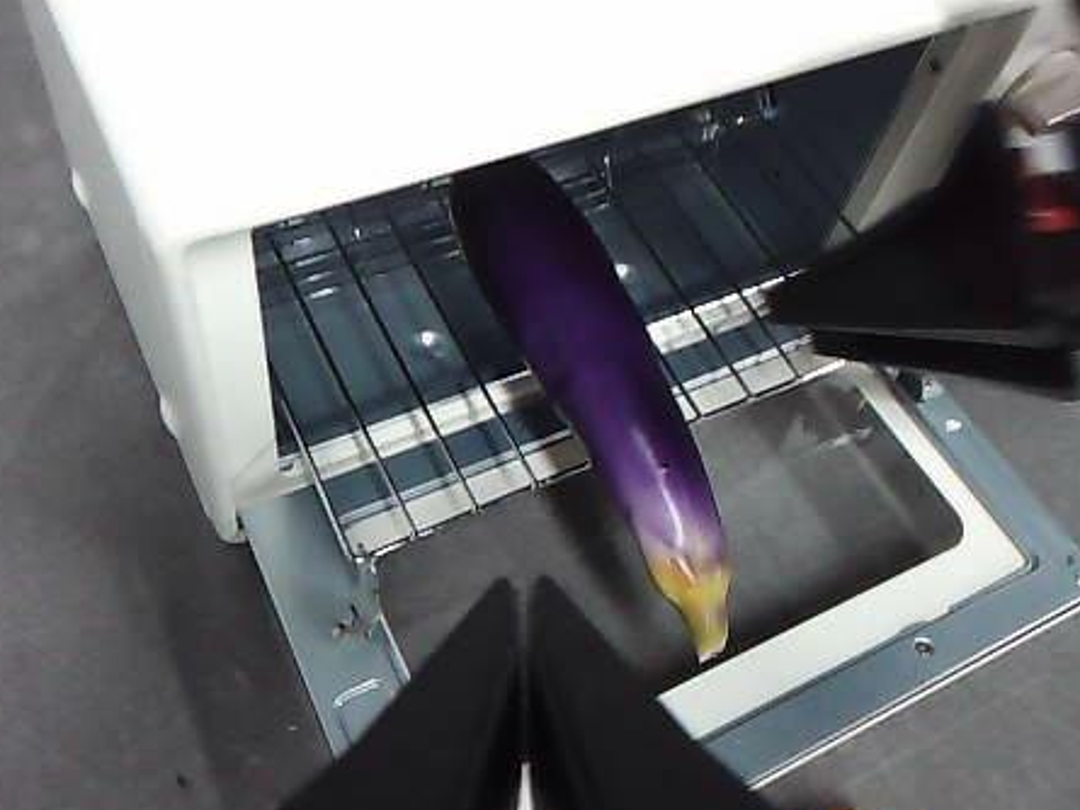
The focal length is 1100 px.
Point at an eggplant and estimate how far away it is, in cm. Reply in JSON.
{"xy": [542, 267], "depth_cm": 39.5}
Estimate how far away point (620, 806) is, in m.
0.08
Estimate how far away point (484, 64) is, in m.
0.31
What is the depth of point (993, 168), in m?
0.33
